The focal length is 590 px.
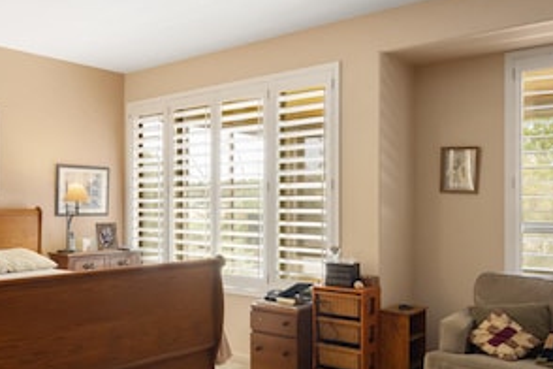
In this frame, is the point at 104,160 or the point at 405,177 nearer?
the point at 405,177

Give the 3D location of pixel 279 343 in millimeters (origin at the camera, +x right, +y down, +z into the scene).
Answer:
(2, 1111, 4133)

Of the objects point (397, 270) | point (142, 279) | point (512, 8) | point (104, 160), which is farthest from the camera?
point (104, 160)

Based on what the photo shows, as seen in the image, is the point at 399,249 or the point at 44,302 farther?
the point at 399,249

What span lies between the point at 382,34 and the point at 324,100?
621 millimetres

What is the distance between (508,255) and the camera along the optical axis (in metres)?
4.39

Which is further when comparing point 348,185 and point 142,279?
point 348,185

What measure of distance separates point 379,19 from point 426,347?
2420 mm

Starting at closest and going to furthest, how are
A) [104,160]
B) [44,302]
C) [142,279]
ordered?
1. [44,302]
2. [142,279]
3. [104,160]

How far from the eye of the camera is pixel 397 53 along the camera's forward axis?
4407mm

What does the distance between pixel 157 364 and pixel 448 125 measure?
2796 millimetres

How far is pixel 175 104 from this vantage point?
5515mm

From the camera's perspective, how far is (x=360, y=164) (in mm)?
4419

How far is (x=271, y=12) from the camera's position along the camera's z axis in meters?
4.28

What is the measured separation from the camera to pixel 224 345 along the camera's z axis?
3.78m

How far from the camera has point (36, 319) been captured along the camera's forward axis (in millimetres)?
2630

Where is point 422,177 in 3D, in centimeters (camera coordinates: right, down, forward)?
(109, -5, 478)

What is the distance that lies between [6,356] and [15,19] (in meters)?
2.71

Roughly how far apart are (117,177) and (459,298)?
3.36 metres

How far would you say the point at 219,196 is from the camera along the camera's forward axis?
5.18 meters

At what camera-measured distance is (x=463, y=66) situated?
182 inches

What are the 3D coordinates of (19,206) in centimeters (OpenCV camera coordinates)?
(-230, 19, 498)

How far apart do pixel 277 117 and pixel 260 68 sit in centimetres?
46
